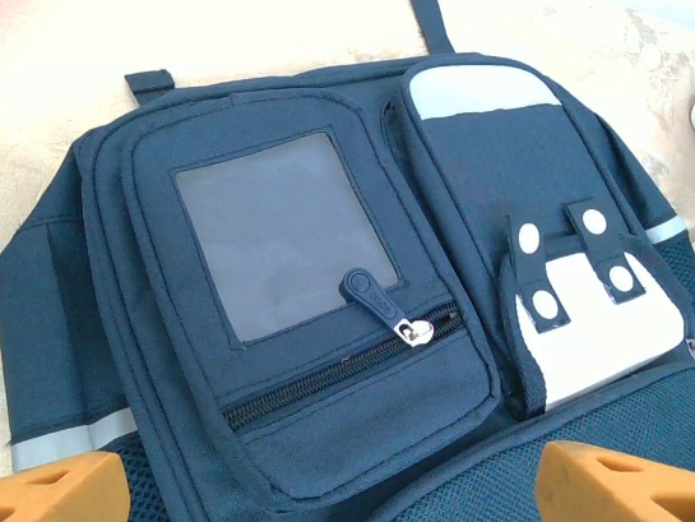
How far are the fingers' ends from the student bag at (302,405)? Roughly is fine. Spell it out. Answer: Nine centimetres
